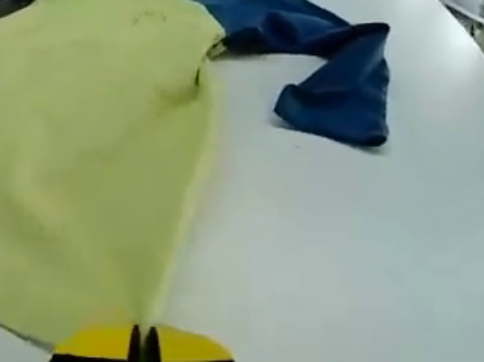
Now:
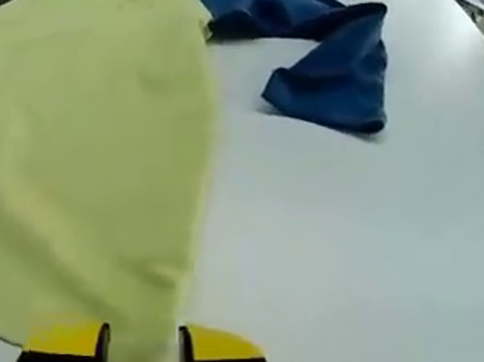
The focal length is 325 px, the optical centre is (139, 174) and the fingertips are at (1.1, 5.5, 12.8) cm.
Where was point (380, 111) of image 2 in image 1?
[382, 125]
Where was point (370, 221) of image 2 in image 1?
[373, 228]
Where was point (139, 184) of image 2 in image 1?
[155, 190]
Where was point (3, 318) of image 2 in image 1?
[22, 315]
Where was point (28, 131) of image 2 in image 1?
[43, 135]
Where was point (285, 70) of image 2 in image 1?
[295, 86]
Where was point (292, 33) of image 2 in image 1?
[300, 49]
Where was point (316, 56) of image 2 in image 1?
[324, 73]
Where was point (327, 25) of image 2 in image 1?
[334, 43]
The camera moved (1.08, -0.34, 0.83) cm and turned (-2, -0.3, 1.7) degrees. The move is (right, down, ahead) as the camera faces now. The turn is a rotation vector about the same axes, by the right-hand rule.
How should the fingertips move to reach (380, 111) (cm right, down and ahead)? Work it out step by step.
In image 1: (382, 125)
Lens distortion: too large to triangulate
Depth by eye ≈ 17.0 cm
Right of the camera ≈ 16.0 cm
Down from the camera ≈ -4.2 cm
Offset = (right, down, depth) − fingertips = (16.0, -4.2, 17.0) − (1.1, 5.5, 12.8) = (14.9, -9.7, 4.2) cm
Would closing now pinch that exact spot? no
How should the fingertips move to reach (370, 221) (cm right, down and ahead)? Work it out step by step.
In image 1: (373, 228)
Lens distortion: too large to triangulate
Depth by eye ≈ 13.8 cm
Right of the camera ≈ 12.1 cm
Down from the camera ≈ 2.5 cm
Offset = (right, down, depth) − fingertips = (12.1, 2.5, 13.8) − (1.1, 5.5, 12.8) = (11.0, -3.0, 1.0) cm
Would closing now pinch that exact spot? no
